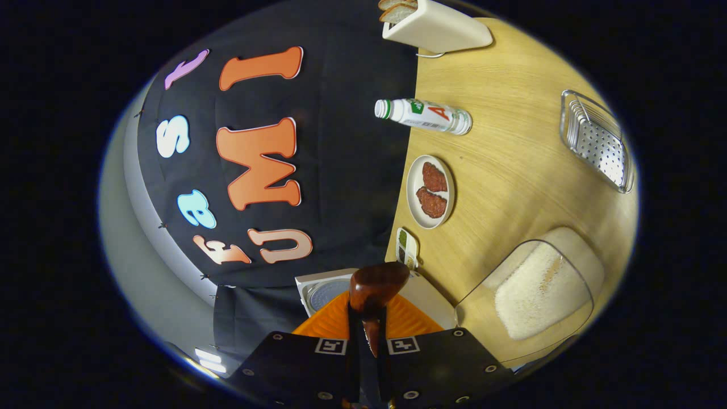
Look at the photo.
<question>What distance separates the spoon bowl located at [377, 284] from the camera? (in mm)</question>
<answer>82 millimetres</answer>
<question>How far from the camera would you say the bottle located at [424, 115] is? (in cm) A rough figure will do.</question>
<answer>25 centimetres</answer>
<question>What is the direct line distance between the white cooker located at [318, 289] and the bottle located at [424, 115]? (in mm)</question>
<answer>540 millimetres</answer>
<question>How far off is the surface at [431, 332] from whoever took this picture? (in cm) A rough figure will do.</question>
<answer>7 centimetres</answer>
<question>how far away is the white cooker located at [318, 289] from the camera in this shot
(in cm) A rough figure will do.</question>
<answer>46 centimetres</answer>
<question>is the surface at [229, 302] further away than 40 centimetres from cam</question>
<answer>Yes</answer>
